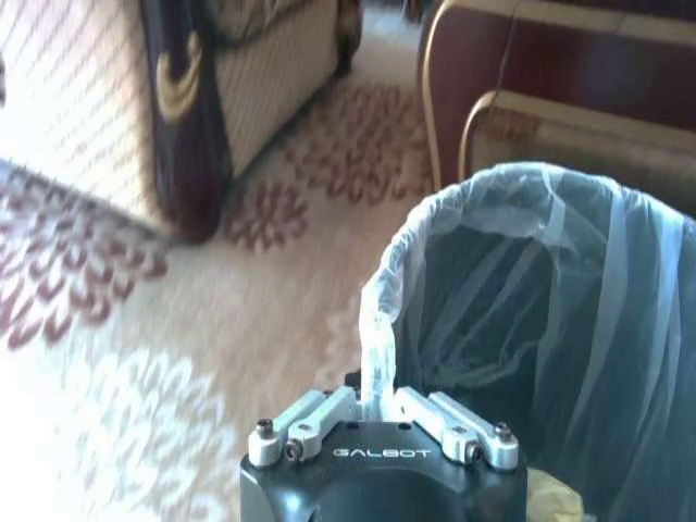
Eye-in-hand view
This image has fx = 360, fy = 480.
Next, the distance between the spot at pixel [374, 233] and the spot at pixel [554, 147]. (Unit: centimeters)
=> About 38.3 centimeters, straight-line.
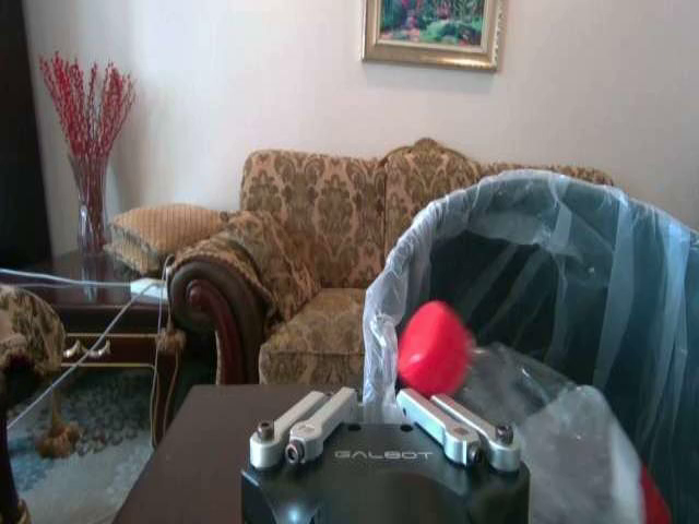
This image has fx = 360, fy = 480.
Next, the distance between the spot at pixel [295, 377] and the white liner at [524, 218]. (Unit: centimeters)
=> About 109.8 centimeters, straight-line.
